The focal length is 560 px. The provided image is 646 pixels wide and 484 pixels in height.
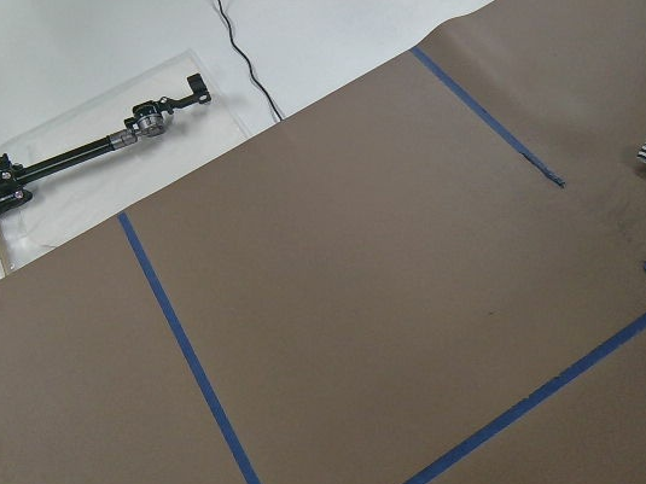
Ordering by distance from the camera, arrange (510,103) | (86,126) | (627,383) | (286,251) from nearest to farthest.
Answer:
(627,383) → (286,251) → (510,103) → (86,126)

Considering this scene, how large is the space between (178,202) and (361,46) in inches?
15.71

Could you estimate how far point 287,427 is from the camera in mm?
500

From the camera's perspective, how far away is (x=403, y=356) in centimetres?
51.6

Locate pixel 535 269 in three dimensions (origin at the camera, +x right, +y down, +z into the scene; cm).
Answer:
(20.2, 2.6, 53.8)

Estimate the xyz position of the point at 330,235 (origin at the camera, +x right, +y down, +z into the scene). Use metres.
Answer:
(0.008, -0.006, 0.585)

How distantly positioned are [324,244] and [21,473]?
1.163ft

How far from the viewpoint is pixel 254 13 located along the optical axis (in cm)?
91.0

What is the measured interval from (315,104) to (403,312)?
281 millimetres

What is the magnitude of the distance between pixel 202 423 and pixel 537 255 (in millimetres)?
353

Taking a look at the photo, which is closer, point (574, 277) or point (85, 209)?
point (574, 277)

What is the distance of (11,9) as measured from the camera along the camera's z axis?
39.50 inches

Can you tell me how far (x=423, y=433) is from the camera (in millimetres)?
483

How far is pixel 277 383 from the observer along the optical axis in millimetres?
520

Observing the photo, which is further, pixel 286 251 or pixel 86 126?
pixel 86 126

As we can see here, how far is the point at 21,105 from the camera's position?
88.2 cm

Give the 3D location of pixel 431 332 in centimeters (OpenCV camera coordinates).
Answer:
(10.1, 8.4, 52.3)

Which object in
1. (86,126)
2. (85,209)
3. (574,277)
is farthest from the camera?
(86,126)

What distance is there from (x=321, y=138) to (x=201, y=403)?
31.7cm

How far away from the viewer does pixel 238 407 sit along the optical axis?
0.515 m

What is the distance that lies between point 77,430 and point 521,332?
41.9 centimetres

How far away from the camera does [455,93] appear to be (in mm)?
649

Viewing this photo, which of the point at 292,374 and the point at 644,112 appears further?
the point at 644,112
